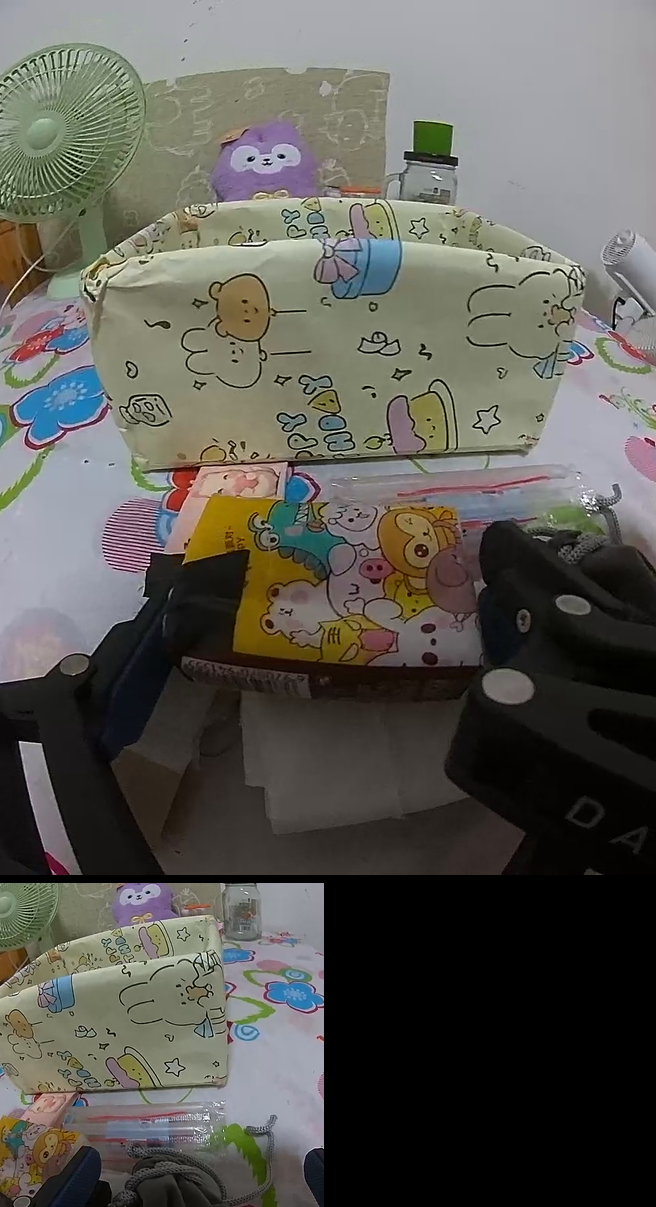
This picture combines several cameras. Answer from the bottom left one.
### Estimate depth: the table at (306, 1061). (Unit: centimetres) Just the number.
17.7

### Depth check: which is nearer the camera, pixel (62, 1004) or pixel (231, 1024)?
pixel (62, 1004)

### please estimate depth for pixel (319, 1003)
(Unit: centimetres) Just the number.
24.1

